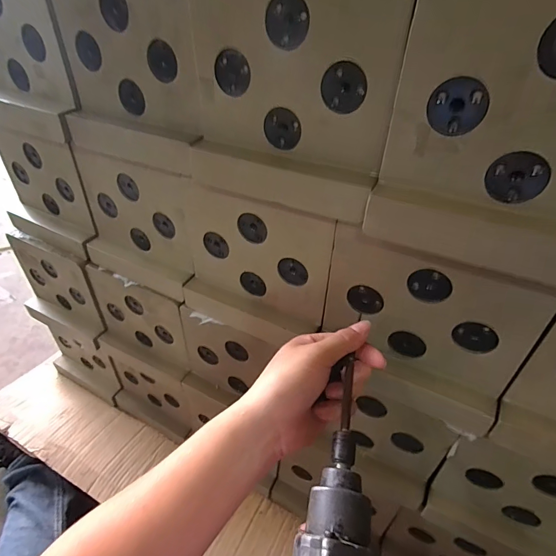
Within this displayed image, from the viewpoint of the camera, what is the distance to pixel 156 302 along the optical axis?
526mm

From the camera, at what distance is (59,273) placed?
2.000 ft

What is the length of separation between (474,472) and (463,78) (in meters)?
0.403

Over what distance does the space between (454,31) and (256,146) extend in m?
0.172

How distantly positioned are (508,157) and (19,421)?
887 mm

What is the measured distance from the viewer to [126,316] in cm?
59.9

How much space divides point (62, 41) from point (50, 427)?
2.203 ft

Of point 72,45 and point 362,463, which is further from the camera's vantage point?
point 362,463

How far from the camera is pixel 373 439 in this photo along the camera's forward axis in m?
0.493

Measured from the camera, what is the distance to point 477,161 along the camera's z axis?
277 millimetres

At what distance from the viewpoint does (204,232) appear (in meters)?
0.440

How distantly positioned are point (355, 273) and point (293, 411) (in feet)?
0.478

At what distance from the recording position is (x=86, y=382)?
0.795 m

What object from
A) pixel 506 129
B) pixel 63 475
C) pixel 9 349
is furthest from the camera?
pixel 9 349

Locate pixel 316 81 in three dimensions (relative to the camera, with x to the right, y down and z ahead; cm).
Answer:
(2.9, -15.5, 30.6)

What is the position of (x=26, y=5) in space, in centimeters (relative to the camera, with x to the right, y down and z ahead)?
(-25.9, -28.0, 38.3)

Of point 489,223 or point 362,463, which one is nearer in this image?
point 489,223

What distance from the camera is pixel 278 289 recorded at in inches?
17.21

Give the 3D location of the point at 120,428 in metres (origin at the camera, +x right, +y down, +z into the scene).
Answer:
(-0.314, 0.299, 0.728)

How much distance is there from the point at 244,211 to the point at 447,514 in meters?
0.442

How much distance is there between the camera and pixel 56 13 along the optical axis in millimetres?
379

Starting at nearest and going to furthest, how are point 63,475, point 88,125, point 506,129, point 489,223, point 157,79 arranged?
point 506,129, point 489,223, point 157,79, point 88,125, point 63,475

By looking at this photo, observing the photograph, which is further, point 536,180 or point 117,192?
point 117,192
